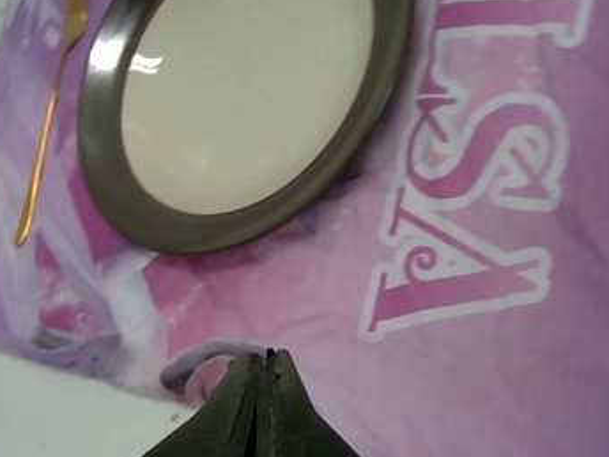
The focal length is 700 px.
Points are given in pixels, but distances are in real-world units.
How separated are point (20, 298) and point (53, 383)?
0.061m

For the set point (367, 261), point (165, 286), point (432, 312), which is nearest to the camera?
point (432, 312)

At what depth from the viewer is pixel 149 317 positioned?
1.233 ft

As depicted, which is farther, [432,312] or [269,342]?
[269,342]

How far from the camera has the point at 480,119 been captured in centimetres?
31.5

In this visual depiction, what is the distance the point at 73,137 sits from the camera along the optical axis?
1.537 feet

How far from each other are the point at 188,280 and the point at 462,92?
168 millimetres

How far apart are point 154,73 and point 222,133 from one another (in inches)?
2.92

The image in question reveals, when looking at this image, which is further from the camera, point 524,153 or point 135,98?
point 135,98

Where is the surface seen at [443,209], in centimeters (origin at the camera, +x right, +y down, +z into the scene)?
(6.1, -0.8, 31.3)

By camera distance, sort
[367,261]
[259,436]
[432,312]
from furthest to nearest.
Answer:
[367,261] → [432,312] → [259,436]

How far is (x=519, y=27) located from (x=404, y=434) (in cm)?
18.5

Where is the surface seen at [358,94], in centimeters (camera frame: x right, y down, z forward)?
(2.6, -6.3, 34.1)

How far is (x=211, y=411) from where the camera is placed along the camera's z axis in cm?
10.7

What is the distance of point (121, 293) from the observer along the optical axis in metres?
0.395

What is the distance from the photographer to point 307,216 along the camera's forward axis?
347 millimetres

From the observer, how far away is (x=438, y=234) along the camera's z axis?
0.310m

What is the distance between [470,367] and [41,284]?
0.922 ft

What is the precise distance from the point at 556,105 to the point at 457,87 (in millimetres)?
46

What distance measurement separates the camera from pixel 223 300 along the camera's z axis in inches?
13.97

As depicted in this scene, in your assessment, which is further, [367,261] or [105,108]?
[105,108]

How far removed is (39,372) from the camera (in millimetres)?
435

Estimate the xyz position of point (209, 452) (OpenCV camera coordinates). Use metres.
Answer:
(-0.012, 0.029, 0.090)
